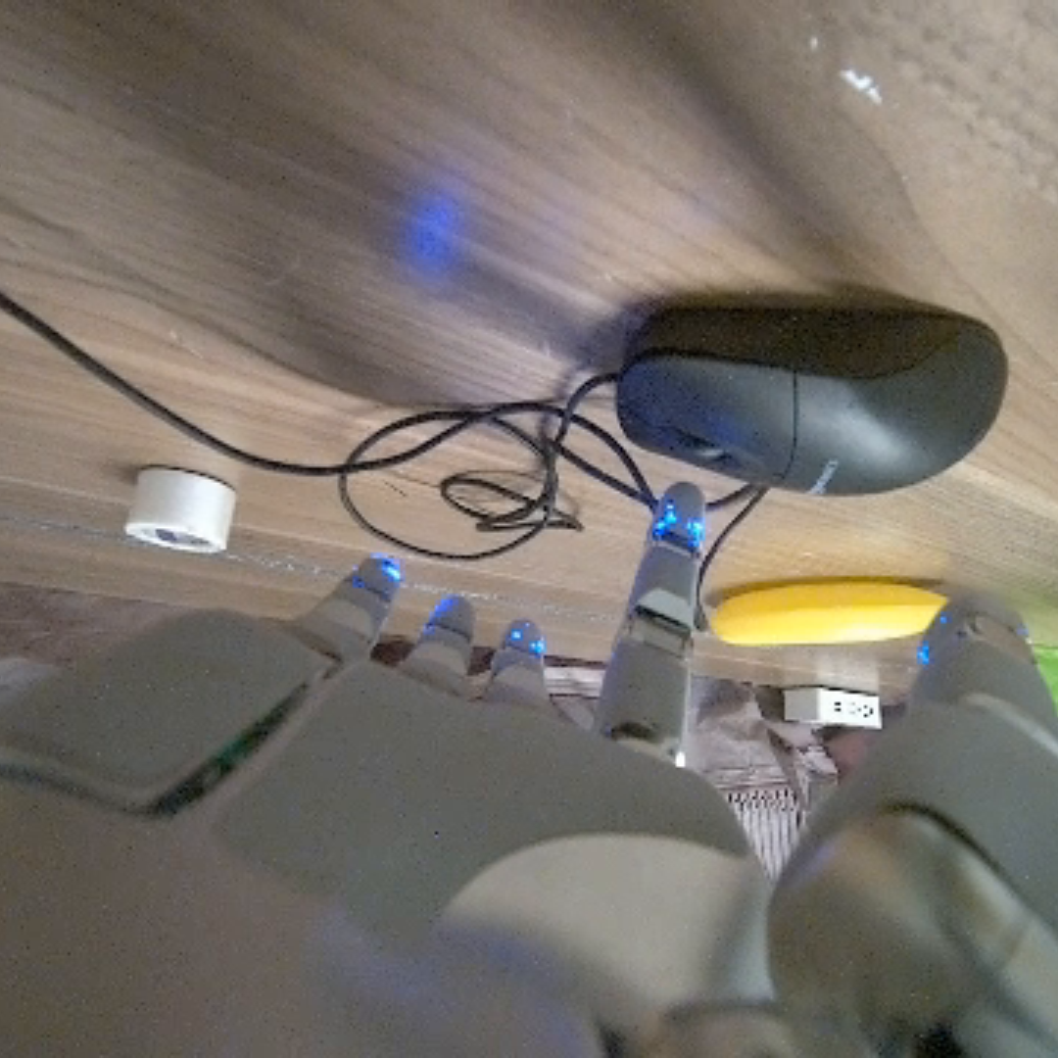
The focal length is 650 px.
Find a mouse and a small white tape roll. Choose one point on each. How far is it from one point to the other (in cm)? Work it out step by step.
Mouse: at (812, 398), depth ≈ 16.1 cm
Small white tape roll: at (186, 501), depth ≈ 29.3 cm
Gap across the image ≈ 23.7 cm
Depth gap = 29.3 - 16.1 = 13.2 cm
Total distance = √(gap across the image² + depth gap²) = √(23.7² + 13.2²) = 27.1 cm
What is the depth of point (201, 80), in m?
0.12
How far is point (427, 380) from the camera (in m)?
0.21
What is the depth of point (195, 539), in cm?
31.5
